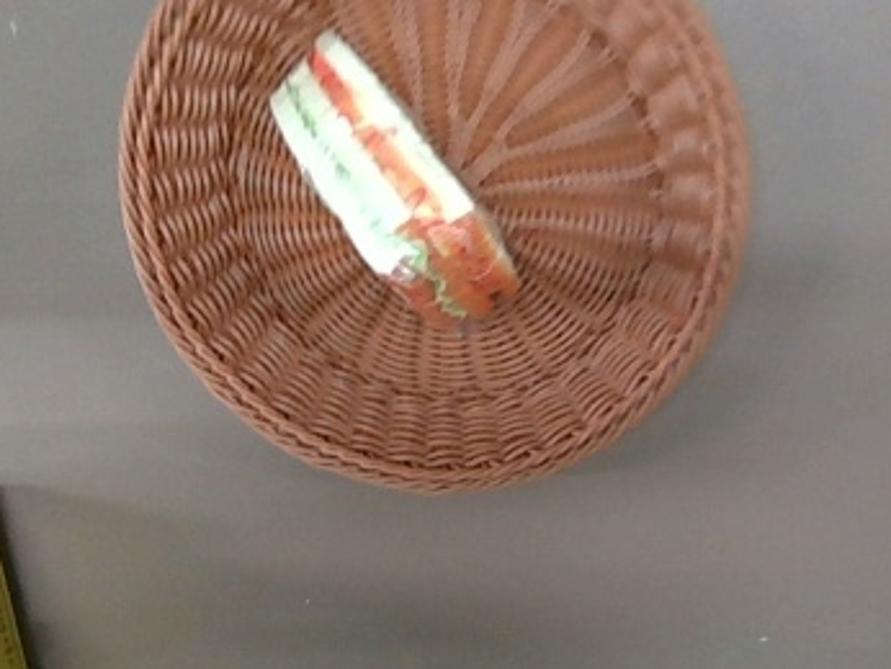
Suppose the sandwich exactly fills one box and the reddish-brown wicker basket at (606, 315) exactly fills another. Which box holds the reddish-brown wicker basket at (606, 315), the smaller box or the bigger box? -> the bigger box
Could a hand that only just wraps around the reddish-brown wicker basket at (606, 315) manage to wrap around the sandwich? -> yes
